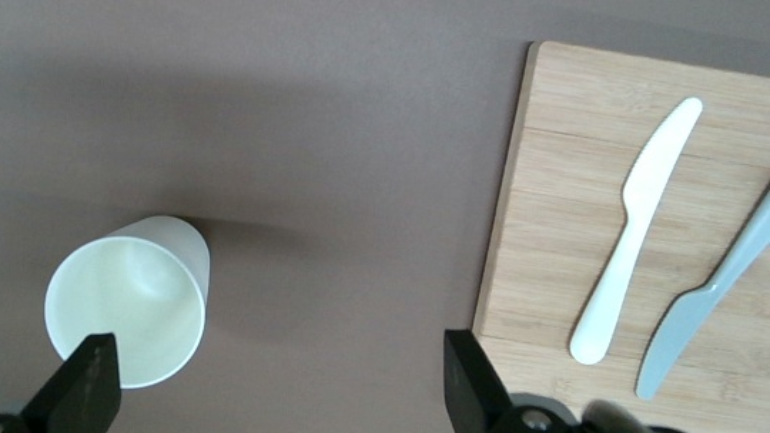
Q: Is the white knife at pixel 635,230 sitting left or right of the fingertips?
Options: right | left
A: right
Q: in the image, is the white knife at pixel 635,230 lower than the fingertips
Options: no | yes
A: no
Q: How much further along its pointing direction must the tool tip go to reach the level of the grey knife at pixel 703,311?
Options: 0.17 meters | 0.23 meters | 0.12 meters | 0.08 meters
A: 0.17 meters
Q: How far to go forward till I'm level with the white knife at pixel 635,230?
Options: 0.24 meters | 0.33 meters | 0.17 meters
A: 0.17 meters
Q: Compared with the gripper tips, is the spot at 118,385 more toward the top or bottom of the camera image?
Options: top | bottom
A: bottom
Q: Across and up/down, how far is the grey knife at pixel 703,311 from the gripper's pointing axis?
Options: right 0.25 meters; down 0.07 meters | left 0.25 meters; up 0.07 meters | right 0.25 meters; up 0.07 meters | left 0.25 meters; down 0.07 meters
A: right 0.25 meters; down 0.07 meters
